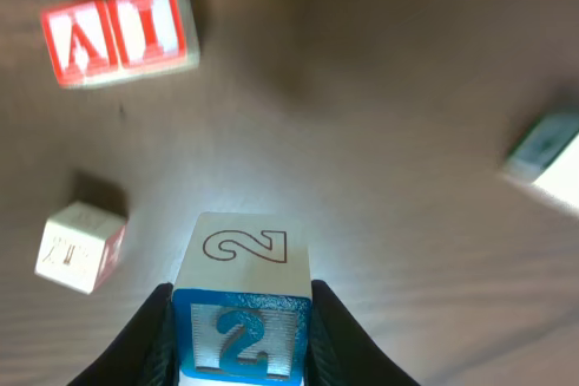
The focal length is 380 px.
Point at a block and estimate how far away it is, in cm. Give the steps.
Pixel: (242, 295)
Edges: (173, 296), (310, 301)
Size in the image = sqrt((310 - 173)^2 + (301 - 296)^2) = 137 px
Actual size ≈ 2.8 cm
Depth = focal length * actual size / size in the image = 380 * 2.8 / 137 = 7.8 cm
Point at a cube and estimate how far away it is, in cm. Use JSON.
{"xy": [118, 36], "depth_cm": 16.0}
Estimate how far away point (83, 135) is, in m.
0.20
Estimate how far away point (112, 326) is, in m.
0.22
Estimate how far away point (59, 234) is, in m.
0.18
